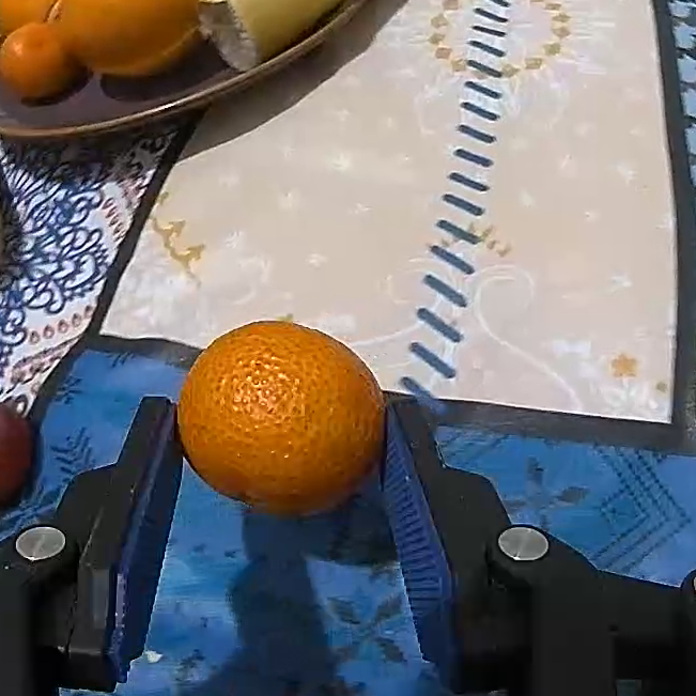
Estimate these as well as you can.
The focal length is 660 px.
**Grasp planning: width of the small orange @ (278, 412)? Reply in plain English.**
The small orange @ (278, 412) has a width of 3.6 centimeters.

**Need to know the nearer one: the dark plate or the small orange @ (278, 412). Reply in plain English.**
Between the dark plate and the small orange @ (278, 412), the one that comes first in depth is the small orange.

